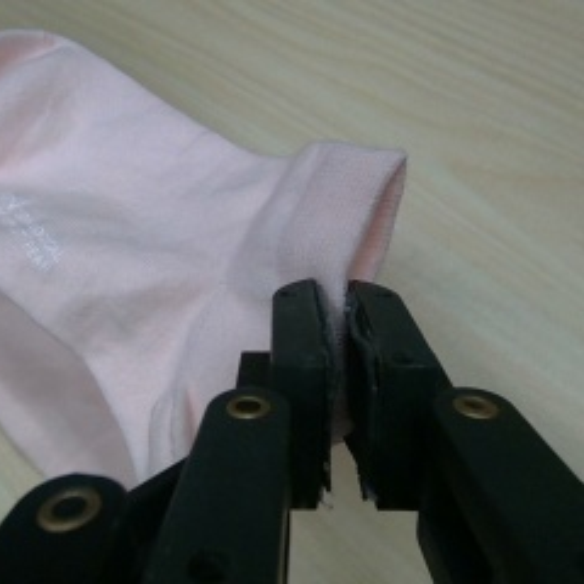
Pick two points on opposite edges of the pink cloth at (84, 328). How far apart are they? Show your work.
True size: about 12.8 cm
Endpoints: (38, 465), (160, 103)
Size in pixels = sqrt((160 - 38)^2 + (465 - 103)^2) = 382 px
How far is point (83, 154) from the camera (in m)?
0.165
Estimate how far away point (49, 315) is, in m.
0.132
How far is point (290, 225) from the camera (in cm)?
10.5
